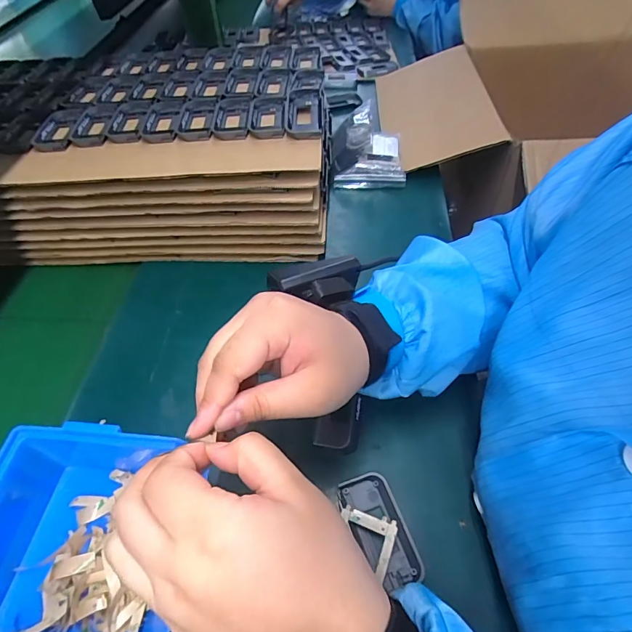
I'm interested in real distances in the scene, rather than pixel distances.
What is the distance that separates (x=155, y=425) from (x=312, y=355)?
0.19 m

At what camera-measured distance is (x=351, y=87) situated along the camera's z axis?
71.0cm

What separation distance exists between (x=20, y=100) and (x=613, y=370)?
0.66 meters

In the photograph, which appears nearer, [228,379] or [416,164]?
[228,379]

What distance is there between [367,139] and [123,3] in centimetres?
89.8

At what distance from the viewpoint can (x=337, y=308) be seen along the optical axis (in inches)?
11.34

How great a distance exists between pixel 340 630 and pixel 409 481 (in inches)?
6.26

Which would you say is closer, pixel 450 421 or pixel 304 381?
pixel 304 381

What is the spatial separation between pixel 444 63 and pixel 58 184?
629mm

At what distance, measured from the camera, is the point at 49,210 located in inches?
16.48

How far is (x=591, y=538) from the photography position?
187 millimetres

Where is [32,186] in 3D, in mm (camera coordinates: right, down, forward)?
(-277, -126, 396)

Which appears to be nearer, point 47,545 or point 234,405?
point 234,405

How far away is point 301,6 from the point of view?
37.06 inches

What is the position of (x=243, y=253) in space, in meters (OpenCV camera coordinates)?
(-0.080, -0.069, 0.451)

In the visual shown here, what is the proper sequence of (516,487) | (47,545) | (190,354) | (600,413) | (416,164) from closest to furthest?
(600,413), (516,487), (47,545), (190,354), (416,164)

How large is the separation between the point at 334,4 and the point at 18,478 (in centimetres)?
113.7

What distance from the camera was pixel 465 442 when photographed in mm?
320

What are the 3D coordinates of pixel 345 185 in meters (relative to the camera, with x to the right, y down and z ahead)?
(0.039, -0.174, 0.540)

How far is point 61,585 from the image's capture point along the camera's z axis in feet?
0.85

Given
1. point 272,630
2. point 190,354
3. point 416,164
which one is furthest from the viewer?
point 416,164

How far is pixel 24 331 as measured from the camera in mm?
432

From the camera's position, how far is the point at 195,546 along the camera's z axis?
6.49 inches
